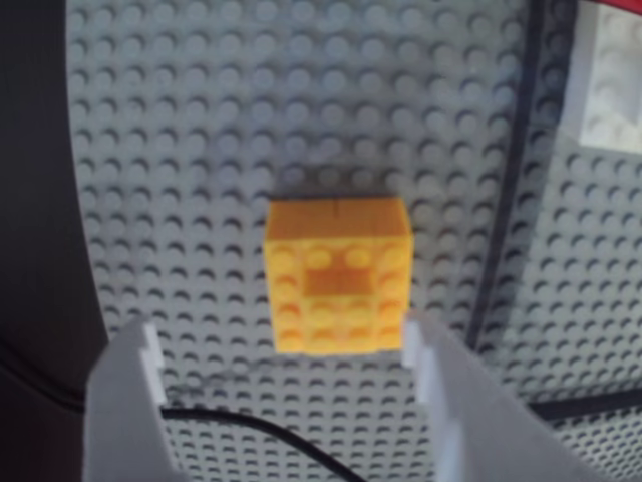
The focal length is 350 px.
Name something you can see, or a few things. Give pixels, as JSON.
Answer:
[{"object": "yellow cube", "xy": [337, 274]}]

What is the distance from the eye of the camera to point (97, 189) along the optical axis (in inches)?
5.92

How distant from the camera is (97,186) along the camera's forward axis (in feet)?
0.492

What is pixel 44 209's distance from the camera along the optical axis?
154mm
